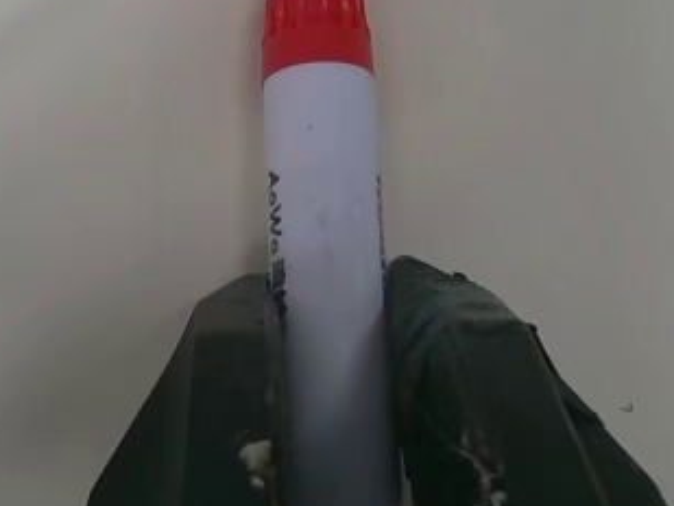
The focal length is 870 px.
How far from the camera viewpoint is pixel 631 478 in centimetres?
6.8

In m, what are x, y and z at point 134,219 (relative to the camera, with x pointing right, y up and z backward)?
(-0.025, 0.004, -0.103)

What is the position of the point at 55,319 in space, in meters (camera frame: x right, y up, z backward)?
(-0.033, -0.008, -0.099)

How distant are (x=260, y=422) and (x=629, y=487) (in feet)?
0.093

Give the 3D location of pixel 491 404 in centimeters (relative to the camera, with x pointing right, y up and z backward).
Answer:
(1.2, -1.2, -7.1)

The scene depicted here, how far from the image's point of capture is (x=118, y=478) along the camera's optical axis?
0.066 m

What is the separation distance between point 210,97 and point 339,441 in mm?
46

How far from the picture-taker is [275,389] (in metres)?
0.074

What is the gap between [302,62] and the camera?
10.0 centimetres

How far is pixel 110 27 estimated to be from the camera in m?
0.107

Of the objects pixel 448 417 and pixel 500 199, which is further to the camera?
pixel 500 199

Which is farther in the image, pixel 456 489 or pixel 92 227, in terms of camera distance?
pixel 92 227

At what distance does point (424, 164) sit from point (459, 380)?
0.040 m

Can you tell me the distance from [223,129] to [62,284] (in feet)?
0.089

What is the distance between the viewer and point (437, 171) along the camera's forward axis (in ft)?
0.351

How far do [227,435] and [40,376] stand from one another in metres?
0.039

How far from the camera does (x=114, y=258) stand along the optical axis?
0.333 ft

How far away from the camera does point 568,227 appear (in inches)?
4.23

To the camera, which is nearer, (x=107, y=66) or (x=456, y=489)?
(x=456, y=489)

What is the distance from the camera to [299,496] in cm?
8.7
